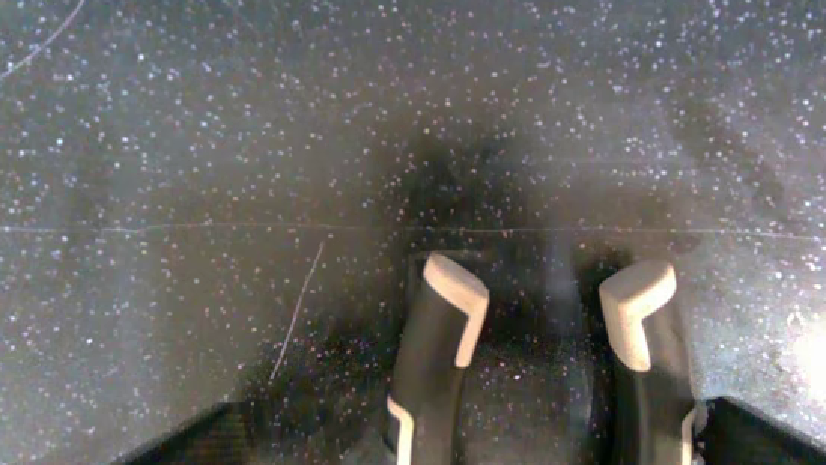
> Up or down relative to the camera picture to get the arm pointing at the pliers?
up
